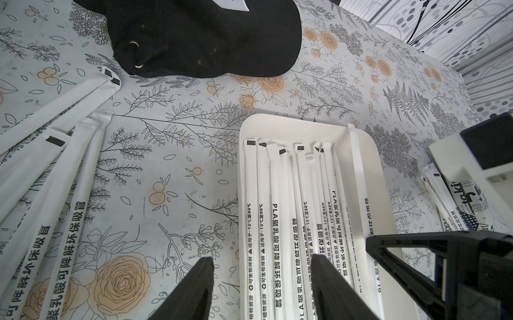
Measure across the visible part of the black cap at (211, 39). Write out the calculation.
Real span ≈ 23.1 cm
Opposite edges: (110, 39), (301, 39)
Span in pixels = 301 - 110 = 191 px
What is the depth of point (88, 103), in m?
0.16
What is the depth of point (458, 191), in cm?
31.6
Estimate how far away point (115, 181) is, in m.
0.16
